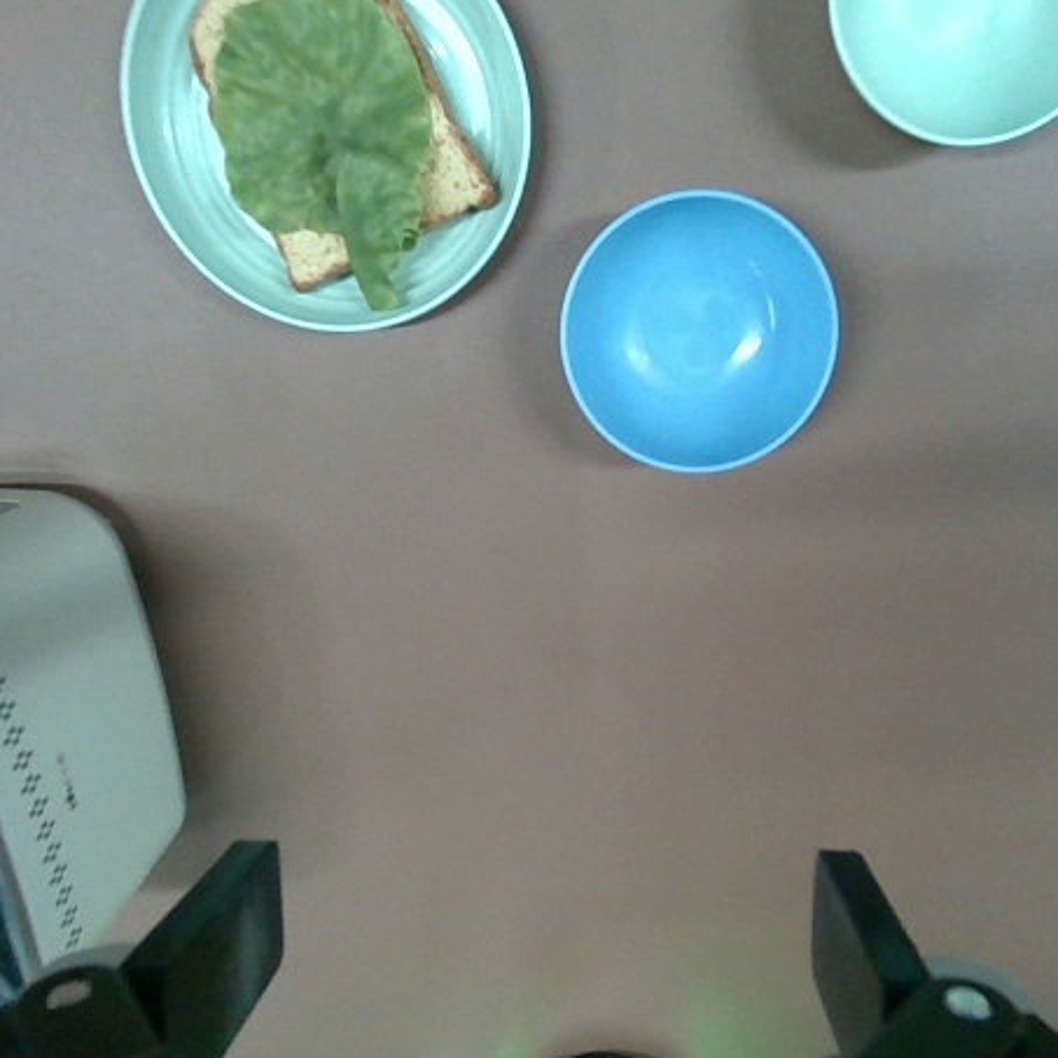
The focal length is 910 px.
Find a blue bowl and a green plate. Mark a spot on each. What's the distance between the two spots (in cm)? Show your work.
Blue bowl: at (699, 311), depth: about 48.6 cm
Green plate: at (461, 22), depth: about 43.7 cm
Gap in the image plane: about 17.6 cm
Depth gap = 48.6 - 43.7 = 4.9 cm
Straight-line distance = sqrt(gap in the image plane^2 + depth gap^2) = sqrt(17.6^2 + 4.9^2) = 18.3 cm
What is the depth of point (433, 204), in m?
0.450
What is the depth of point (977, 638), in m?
0.553
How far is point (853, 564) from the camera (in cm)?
53.8
